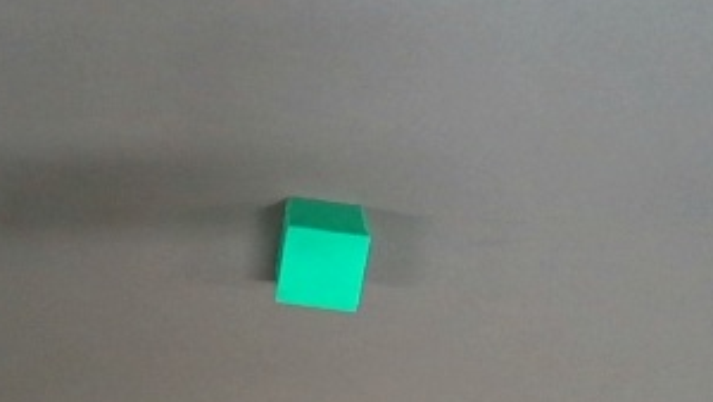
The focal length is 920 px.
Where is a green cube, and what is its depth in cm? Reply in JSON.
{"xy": [324, 253], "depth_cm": 38.7}
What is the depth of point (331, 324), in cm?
43.6
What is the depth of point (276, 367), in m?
0.444
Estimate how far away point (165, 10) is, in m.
0.386
